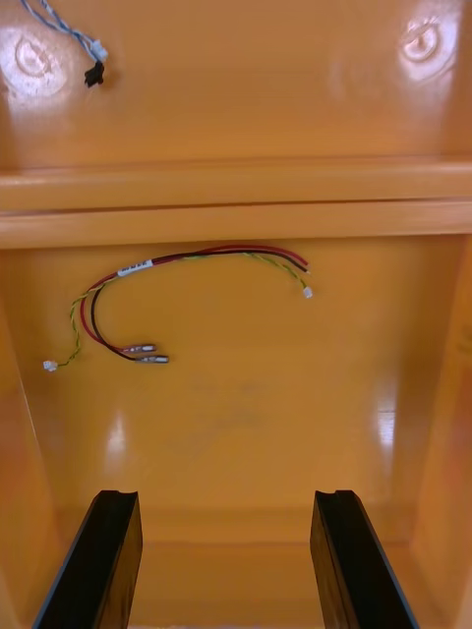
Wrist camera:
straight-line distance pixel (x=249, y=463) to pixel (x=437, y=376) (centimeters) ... 15
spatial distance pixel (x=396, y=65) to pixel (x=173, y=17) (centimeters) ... 12
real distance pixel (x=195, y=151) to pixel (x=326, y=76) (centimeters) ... 8
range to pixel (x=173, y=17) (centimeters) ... 20
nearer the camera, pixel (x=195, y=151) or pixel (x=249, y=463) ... pixel (x=195, y=151)
